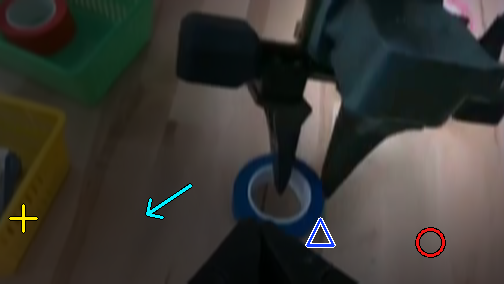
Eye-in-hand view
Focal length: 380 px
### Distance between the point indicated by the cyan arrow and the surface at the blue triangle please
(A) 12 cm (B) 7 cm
A

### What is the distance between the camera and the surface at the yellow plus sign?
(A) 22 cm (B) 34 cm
A

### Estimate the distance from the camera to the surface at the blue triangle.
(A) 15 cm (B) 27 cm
B

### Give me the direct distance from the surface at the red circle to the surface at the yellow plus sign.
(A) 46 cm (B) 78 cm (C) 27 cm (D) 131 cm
C

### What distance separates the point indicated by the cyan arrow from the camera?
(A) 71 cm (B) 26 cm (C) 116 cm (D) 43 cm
B

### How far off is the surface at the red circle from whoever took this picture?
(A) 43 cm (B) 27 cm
B

